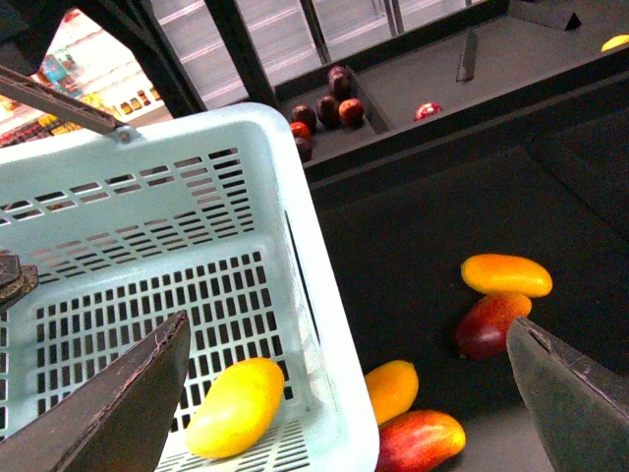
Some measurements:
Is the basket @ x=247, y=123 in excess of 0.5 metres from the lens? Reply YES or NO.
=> NO
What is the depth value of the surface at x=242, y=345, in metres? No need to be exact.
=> approximately 0.44 metres
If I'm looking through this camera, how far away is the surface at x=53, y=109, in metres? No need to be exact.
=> approximately 0.26 metres
